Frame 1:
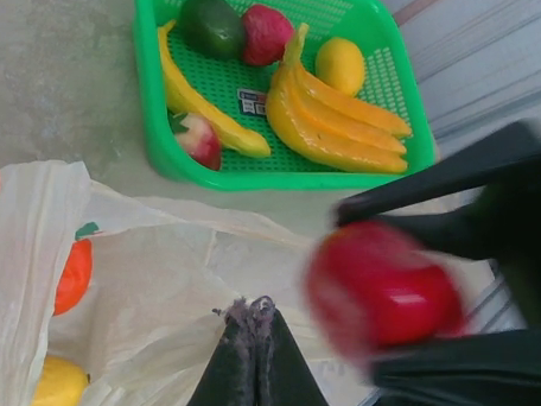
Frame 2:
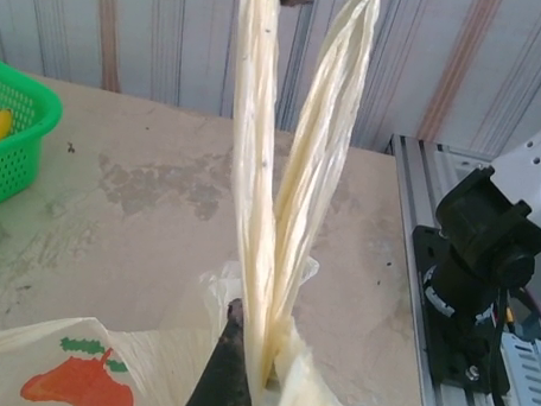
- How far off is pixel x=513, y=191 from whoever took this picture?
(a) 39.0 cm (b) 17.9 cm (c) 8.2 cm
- a
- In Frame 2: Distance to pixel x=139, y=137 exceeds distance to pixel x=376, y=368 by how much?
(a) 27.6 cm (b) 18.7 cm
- b
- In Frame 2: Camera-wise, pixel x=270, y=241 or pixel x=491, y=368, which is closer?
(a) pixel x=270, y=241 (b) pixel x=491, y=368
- a
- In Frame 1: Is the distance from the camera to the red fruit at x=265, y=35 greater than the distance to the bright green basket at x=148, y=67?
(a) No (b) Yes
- b
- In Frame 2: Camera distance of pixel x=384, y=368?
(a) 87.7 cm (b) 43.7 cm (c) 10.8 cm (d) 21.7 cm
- b
